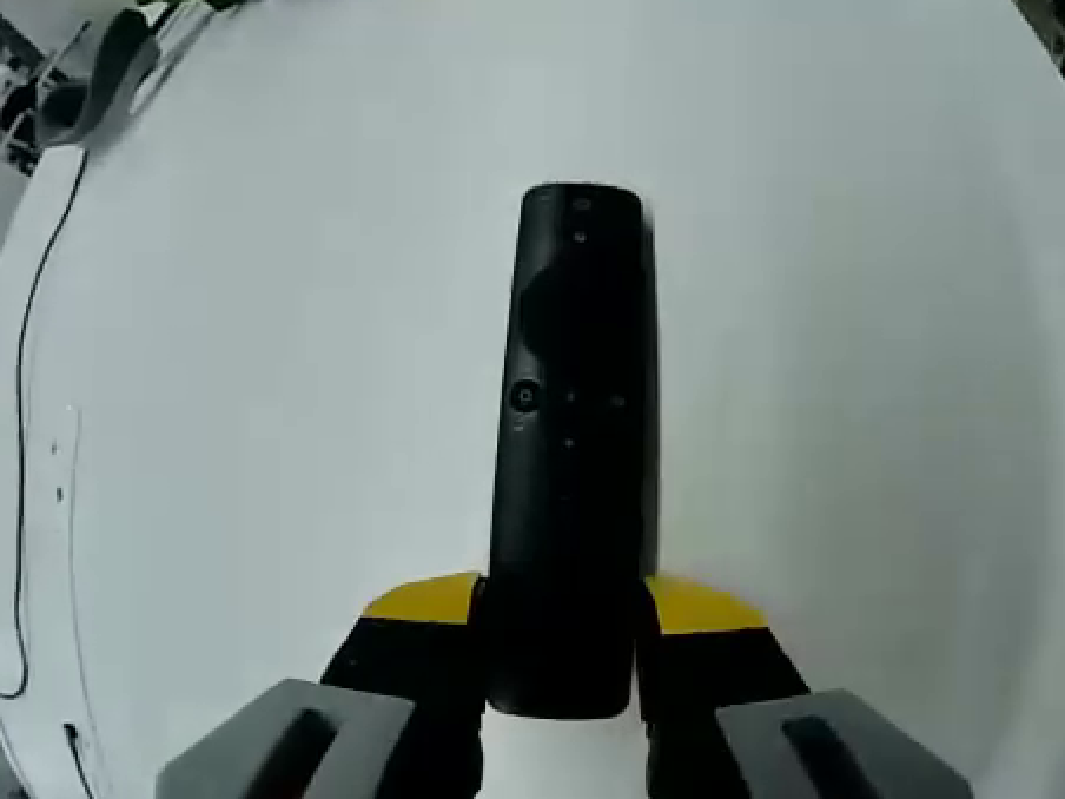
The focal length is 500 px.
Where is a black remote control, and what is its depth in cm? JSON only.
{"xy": [559, 597], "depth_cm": 10.1}
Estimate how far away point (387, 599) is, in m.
0.087
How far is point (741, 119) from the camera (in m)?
0.161
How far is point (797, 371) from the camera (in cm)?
13.2
